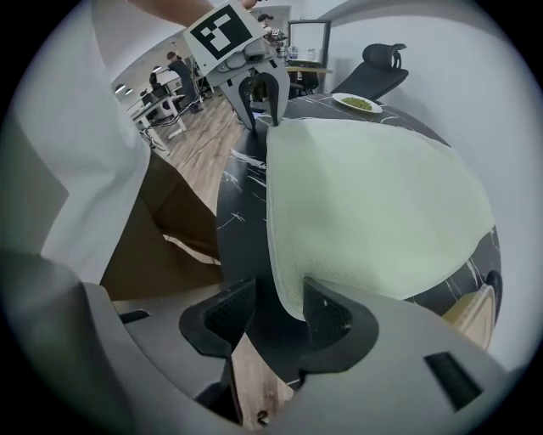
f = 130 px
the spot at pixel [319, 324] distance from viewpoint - 66 millimetres.
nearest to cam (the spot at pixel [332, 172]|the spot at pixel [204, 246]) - The spot at pixel [332, 172].
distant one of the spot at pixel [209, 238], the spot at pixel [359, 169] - The spot at pixel [209, 238].
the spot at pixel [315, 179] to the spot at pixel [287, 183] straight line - 34 millimetres.
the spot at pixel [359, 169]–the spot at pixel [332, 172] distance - 41 millimetres.
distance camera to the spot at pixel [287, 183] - 148 millimetres.
